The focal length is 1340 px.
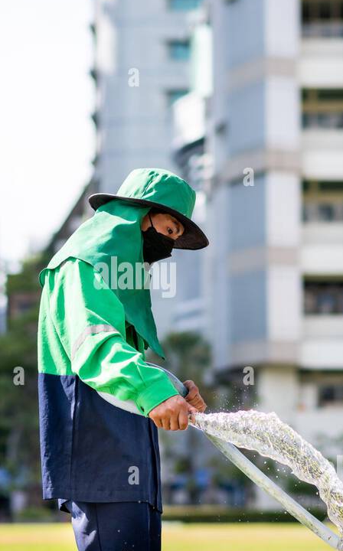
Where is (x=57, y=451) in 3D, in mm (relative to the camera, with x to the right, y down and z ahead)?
(-400, 616, 4647)

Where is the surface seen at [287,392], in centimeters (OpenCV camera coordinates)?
(515, 519, 5945)

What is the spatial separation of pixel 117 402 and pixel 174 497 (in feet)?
202

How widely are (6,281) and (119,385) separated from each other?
184 ft

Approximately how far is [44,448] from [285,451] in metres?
0.90

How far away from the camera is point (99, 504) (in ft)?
15.1

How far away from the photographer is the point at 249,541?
102 ft

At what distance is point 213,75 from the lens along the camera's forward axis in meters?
66.1

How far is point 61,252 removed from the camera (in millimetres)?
4948

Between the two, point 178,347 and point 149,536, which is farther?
point 178,347

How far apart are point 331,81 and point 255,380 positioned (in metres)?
13.9

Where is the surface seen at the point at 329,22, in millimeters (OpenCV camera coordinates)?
(7305, -11697, 62452)

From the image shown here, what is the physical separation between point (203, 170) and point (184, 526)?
28.3 meters

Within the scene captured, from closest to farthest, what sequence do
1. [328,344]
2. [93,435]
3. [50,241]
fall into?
[93,435] < [328,344] < [50,241]

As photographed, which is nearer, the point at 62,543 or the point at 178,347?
the point at 62,543

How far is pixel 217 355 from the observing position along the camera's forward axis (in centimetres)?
6513

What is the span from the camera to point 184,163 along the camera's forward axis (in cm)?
7381

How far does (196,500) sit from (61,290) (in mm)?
57109

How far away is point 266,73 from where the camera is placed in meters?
60.1

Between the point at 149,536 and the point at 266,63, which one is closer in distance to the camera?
the point at 149,536

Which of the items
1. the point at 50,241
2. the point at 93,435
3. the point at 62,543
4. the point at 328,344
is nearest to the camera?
the point at 93,435

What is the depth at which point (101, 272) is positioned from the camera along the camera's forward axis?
4.75 metres

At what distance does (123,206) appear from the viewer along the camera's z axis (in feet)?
16.6
